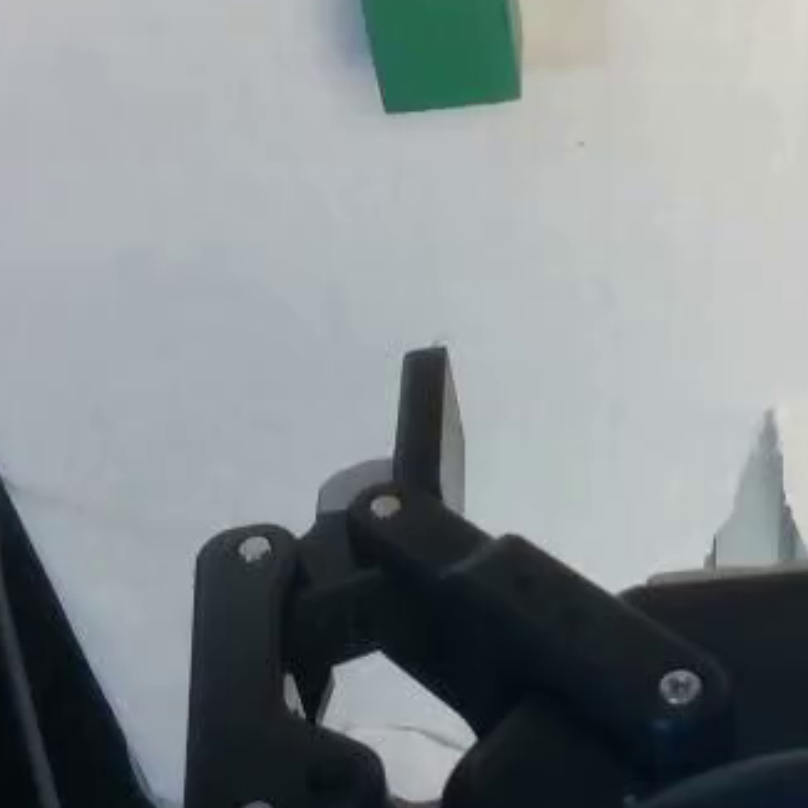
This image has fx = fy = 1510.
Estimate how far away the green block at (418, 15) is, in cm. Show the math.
Physical size ~ 5.1 cm
Opposite edges: (364, 20), (518, 6)
Size in the image = sqrt((518 - 364)**2 + (20 - 6)**2) = 155 px
Depth = focal length * physical size / size in the image = 1510 * 5.1 / 155 = 49.7 cm
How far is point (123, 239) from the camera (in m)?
0.631
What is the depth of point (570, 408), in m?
0.693
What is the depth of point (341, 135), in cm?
59.2
